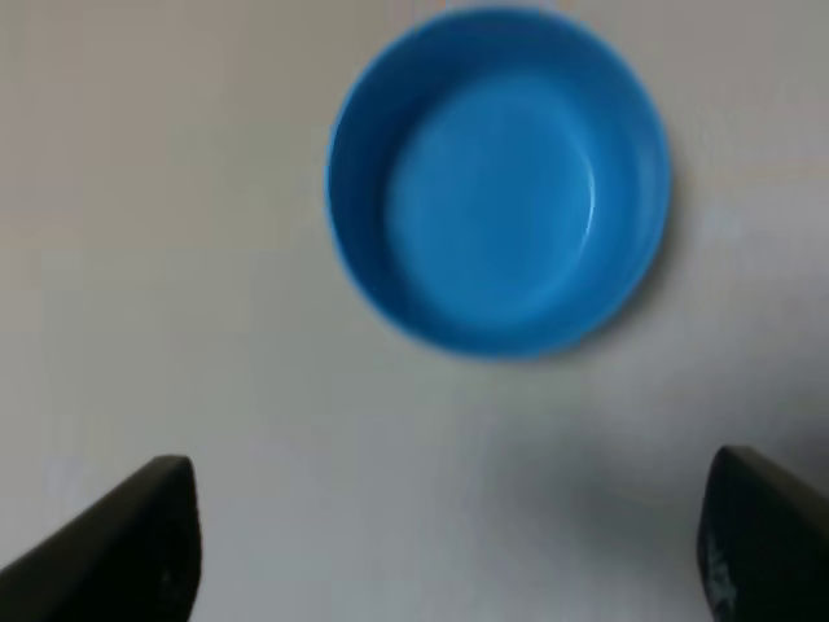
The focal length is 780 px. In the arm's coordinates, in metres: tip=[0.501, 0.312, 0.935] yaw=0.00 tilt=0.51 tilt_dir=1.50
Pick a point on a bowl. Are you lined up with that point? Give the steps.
Bowl: at (499, 167)
Where the gripper would land: (410, 440)
Offset right in the picture: about 0.034 m
Offset up in the picture: about 0.103 m
Picture right, in the arm's axes = (cos(yaw), sin(yaw)) = (cos(0.00), sin(0.00)) = (1.000, 0.000)
Picture up, in the arm's axes = (-sin(yaw), cos(yaw)) = (0.000, 1.000)
Move = offset right * picture right + offset up * picture up = 0.034 * (1.000, 0.000) + 0.103 * (0.000, 1.000) = (0.034, 0.103) m
Target = tip + move = (0.501, 0.312) + (0.034, 0.103) = (0.535, 0.415) m
Distance to move = sqrt(0.034^2 + 0.103^2) = 0.108 m
Lined up (within 0.02 m)? 0.108 >= 0.02, so no
